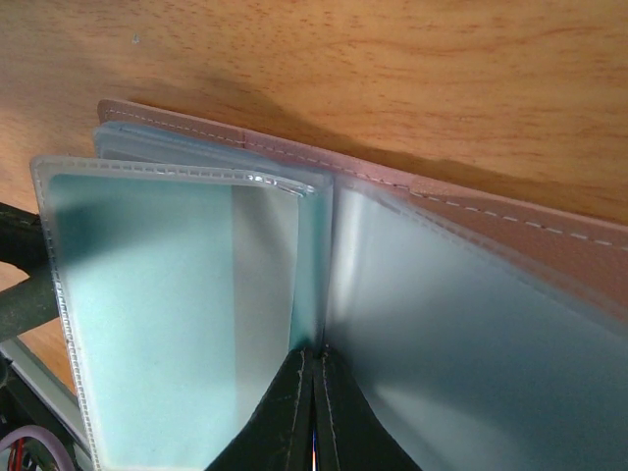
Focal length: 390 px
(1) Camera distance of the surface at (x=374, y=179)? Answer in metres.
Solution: From the lens, the surface at (x=374, y=179) is about 0.071 metres away.
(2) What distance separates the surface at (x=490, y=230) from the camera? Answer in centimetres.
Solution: The depth of the surface at (x=490, y=230) is 6.3 centimetres.
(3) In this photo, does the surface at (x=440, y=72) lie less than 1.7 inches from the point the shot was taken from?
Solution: Nope.
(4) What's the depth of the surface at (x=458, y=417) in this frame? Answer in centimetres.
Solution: The surface at (x=458, y=417) lies at roughly 7.5 centimetres from the camera.
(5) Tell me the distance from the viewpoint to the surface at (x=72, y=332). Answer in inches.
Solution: The range from the camera to the surface at (x=72, y=332) is 3.7 inches.
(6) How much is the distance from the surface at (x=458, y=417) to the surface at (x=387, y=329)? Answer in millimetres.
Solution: The distance of the surface at (x=458, y=417) from the surface at (x=387, y=329) is about 22 millimetres.
